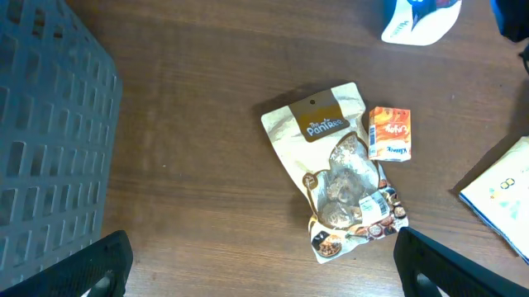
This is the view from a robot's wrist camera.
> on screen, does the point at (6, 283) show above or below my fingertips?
Below.
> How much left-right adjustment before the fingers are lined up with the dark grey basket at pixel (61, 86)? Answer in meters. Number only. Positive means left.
0.195
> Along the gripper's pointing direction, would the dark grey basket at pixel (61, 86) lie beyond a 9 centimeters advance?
Yes.
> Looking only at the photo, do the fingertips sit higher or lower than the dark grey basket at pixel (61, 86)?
Lower.
